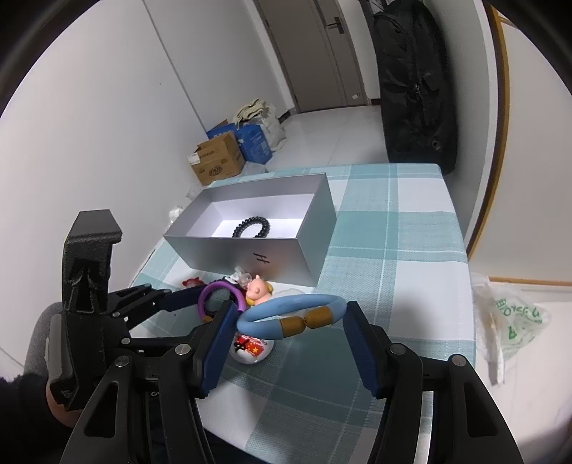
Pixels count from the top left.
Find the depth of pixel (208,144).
The depth is 44.6 in.

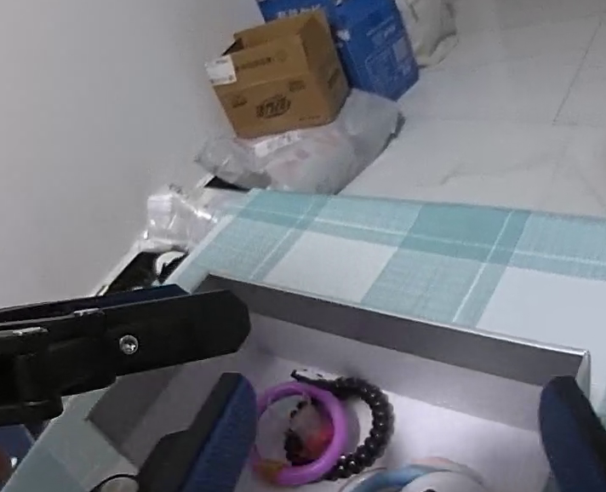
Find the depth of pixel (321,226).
The depth is 14.1 in.

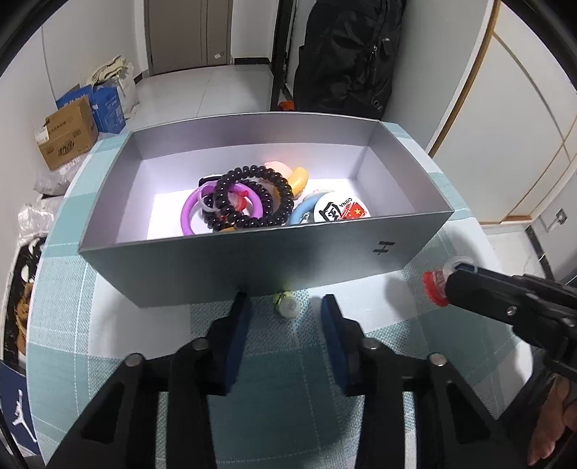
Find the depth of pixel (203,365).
The depth is 2.6 in.

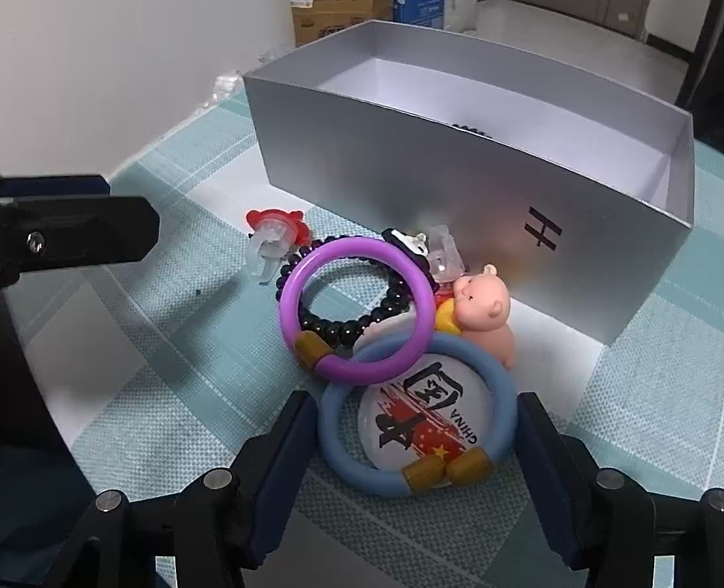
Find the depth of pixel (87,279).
The depth is 6.9 in.

